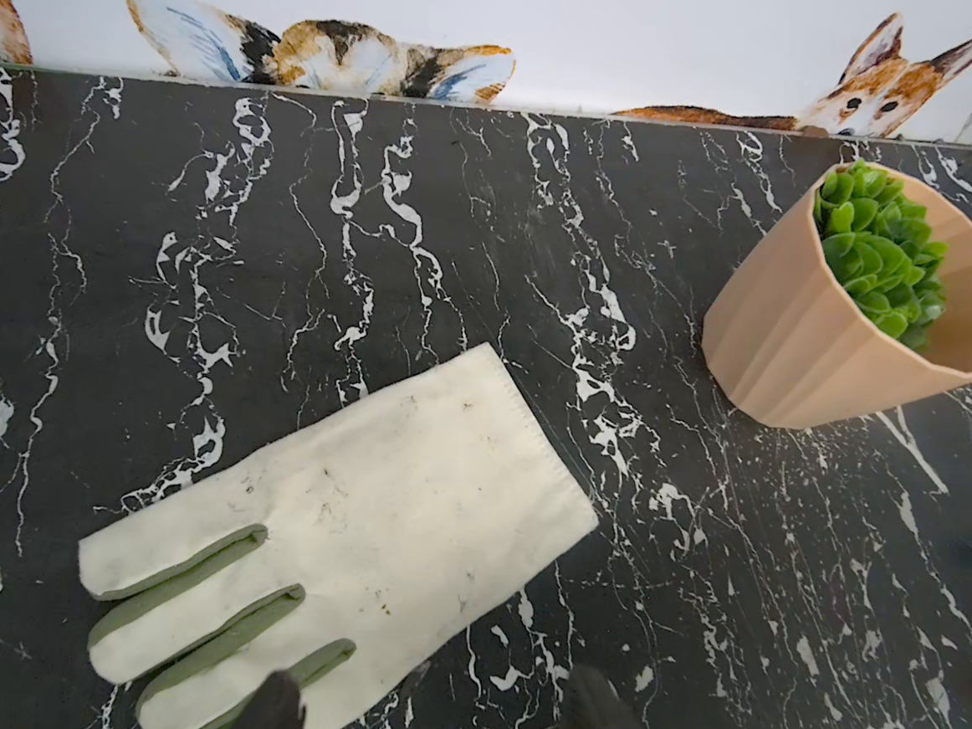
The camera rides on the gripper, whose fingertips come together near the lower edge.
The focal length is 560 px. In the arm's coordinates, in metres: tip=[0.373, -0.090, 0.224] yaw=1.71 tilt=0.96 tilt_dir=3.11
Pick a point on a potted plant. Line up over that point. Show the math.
Potted plant: pixel (866, 313)
Spot straight below the gripper: (340, 694)
Error right in the picture ≈ 0.266 m
Error up in the picture ≈ 0.173 m
Picture right, in the arm's axes = (cos(yaw), sin(yaw)) = (cos(1.71), sin(1.71)) = (-0.139, 0.990)
Picture up, in the arm's axes = (-sin(yaw), cos(yaw)) = (-0.990, -0.139)
Move = error right × picture right + error up × picture up = 0.266 × (-0.139, 0.990) + 0.173 × (-0.990, -0.139) = (-0.208, 0.239) m
Target = tip + move = (0.373, -0.090) + (-0.208, 0.239) = (0.165, 0.149) m
Length of the move = √((-0.208)² + 0.239²) = 0.317 m
Lined up to begin with (within 0.02 m)? 0.317 ≥ 0.02, so no
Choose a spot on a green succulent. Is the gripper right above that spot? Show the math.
Green succulent: pixel (882, 257)
Spot straight below the gripper: (340, 694)
Error right in the picture ≈ 0.271 m
Error up in the picture ≈ 0.198 m
Picture right, in the arm's axes = (cos(yaw), sin(yaw)) = (cos(1.71), sin(1.71)) = (-0.139, 0.990)
Picture up, in the arm's axes = (-sin(yaw), cos(yaw)) = (-0.990, -0.139)
Move = error right × picture right + error up × picture up = 0.271 × (-0.139, 0.990) + 0.198 × (-0.990, -0.139) = (-0.234, 0.241) m
Target = tip + move = (0.373, -0.090) + (-0.234, 0.241) = (0.139, 0.151) m
Length of the move = √((-0.234)² + 0.241²) = 0.336 m
Lined up (within 0.02 m)? 0.336 ≥ 0.02, so no
